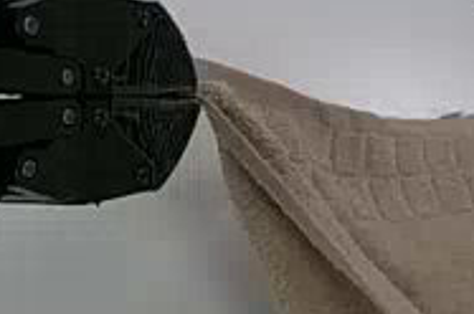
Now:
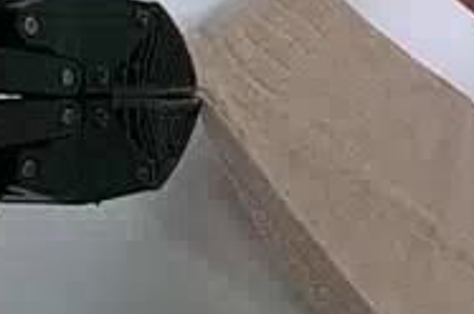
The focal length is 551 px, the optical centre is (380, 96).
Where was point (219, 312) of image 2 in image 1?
out of view
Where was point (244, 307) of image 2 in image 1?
out of view
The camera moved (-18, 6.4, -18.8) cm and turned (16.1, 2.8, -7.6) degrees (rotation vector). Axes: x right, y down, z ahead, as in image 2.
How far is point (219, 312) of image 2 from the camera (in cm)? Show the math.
Same point in image 1: out of view, so can't triangulate
Estimated depth ~ 27.0 cm
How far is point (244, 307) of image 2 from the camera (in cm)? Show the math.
Same point in image 1: out of view, so can't triangulate
Estimated depth ~ 28.0 cm
